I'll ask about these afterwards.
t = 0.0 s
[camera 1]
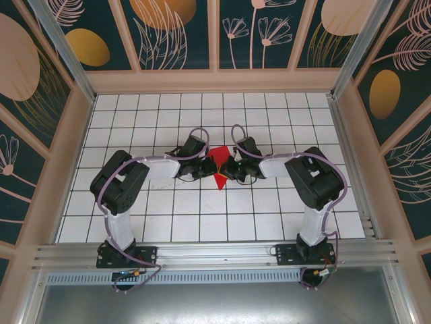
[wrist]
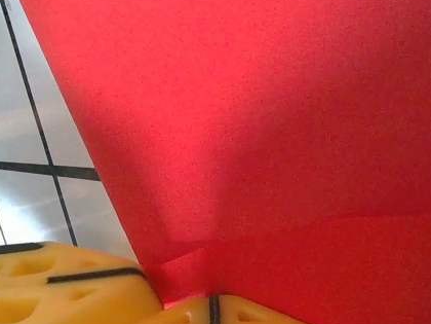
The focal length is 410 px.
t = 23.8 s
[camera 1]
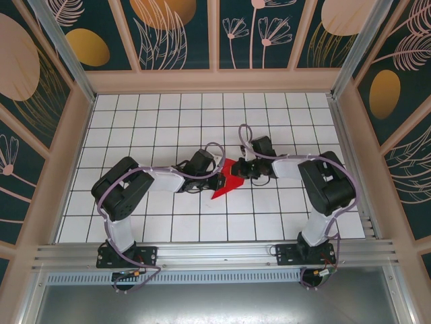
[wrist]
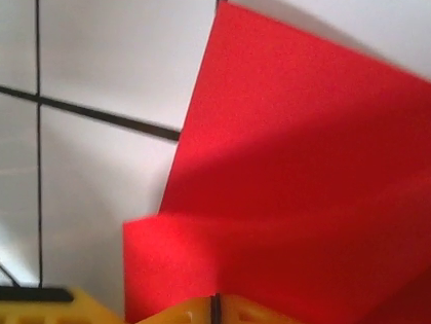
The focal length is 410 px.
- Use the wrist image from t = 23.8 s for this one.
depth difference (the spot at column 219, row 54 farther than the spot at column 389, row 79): 1.0 inches
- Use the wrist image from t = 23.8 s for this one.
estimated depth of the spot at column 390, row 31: 2.9 inches
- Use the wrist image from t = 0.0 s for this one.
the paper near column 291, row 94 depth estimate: 2.5 inches
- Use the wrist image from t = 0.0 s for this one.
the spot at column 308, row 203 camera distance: 2.7 inches
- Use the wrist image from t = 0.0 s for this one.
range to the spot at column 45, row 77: 4.9 inches
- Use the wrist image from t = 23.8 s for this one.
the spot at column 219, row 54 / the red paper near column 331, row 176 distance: 1.6 inches
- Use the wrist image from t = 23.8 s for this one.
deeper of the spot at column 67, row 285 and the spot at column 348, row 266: the spot at column 67, row 285
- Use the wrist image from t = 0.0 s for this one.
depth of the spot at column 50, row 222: 6.3 inches
